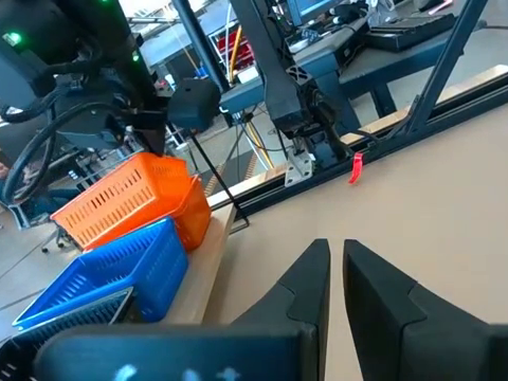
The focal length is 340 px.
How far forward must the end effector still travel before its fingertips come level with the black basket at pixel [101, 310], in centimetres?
14.0 cm
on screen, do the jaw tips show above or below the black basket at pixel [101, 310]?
Above
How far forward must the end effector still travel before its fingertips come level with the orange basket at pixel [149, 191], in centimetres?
28.5 cm
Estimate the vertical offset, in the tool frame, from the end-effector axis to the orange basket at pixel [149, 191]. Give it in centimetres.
8.0 cm down
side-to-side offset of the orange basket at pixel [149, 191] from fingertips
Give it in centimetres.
19.5 cm to the left
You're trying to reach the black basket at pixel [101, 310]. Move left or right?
Left
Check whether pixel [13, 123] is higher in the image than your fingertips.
Yes
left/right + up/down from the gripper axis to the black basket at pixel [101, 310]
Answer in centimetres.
18.4 cm to the left, 13.7 cm down
